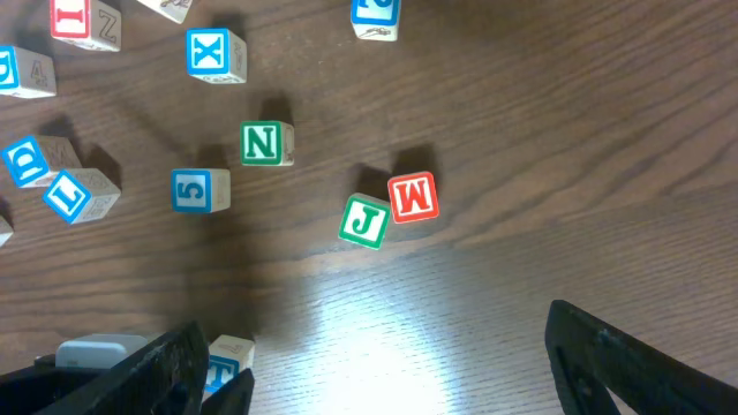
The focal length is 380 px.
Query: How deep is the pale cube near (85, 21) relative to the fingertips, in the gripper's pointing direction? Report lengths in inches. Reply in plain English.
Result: Close to 8.5 in.
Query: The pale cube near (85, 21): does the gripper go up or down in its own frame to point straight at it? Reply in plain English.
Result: You'd move up.
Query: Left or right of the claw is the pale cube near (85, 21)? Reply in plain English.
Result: Left, I think.
